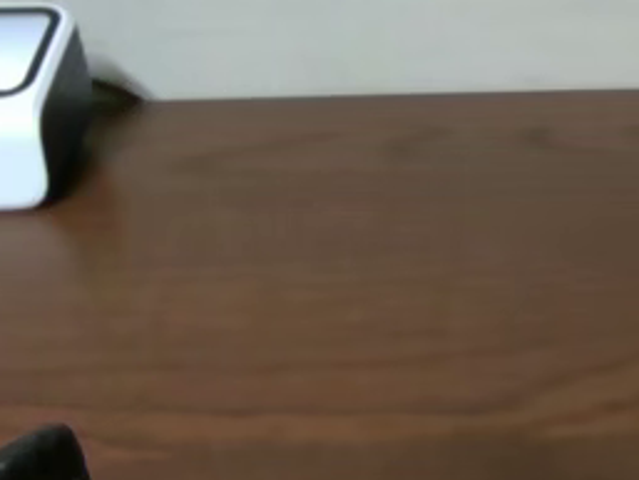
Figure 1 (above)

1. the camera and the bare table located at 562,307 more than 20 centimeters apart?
yep
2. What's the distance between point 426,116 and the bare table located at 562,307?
Point 426,116 and the bare table located at 562,307 sit about 22.8 centimeters from each other.
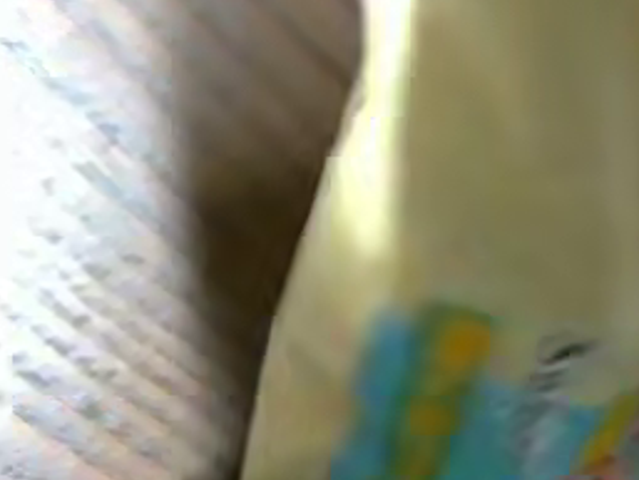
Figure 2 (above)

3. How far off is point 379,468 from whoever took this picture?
Point 379,468 sits 8.4 centimeters from the camera.
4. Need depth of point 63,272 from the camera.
The range from the camera to point 63,272 is 9.0 centimeters.
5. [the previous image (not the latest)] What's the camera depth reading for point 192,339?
Point 192,339 is at a depth of 38.6 centimeters.
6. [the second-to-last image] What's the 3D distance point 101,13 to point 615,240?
Taking depth into account, point 101,13 and point 615,240 are 38.9 centimeters apart.
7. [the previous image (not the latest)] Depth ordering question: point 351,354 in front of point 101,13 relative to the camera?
yep
